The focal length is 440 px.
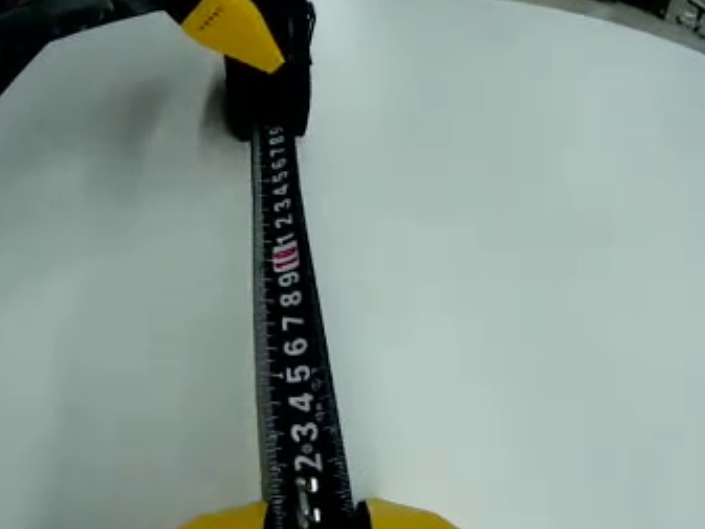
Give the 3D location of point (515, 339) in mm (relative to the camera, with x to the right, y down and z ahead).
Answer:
(64, 28, 162)

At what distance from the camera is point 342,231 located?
0.634ft

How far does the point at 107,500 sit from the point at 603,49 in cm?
54.3

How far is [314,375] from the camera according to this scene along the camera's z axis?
131 millimetres

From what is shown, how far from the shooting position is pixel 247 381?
148 mm

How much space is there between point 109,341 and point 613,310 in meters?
0.214

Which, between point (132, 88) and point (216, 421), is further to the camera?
point (132, 88)

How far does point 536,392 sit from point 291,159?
0.477 feet

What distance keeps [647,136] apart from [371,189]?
232 millimetres

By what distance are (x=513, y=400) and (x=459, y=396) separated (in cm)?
2.1

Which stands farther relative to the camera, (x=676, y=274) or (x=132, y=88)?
(x=132, y=88)

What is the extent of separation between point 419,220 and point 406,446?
0.335 ft

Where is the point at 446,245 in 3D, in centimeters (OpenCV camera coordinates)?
(4.1, -0.8, 19.1)

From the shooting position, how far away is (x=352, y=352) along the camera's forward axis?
6.18 inches

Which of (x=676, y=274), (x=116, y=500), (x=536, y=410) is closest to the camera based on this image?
(x=116, y=500)

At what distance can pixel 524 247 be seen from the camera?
192 mm

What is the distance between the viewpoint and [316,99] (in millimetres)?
262

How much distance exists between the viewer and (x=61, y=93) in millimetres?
287

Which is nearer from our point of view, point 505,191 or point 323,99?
point 505,191

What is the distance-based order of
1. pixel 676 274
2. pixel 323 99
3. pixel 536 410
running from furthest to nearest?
pixel 323 99, pixel 676 274, pixel 536 410

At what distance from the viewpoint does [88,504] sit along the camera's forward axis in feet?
0.375

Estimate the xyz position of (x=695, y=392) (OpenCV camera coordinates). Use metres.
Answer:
(0.155, 0.053, 0.148)

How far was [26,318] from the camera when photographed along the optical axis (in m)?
0.157
